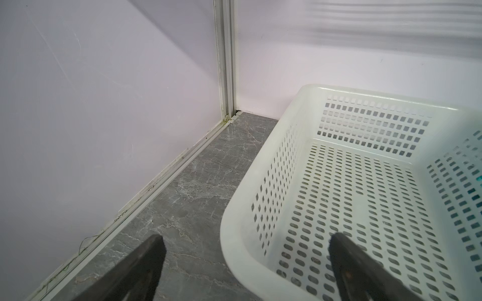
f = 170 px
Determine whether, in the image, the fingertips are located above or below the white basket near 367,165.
Below

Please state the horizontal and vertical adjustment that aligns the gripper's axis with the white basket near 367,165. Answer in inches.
Right 8.9 inches / down 3.0 inches

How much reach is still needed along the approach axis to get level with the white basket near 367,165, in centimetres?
19.7 centimetres

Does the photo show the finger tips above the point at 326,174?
No

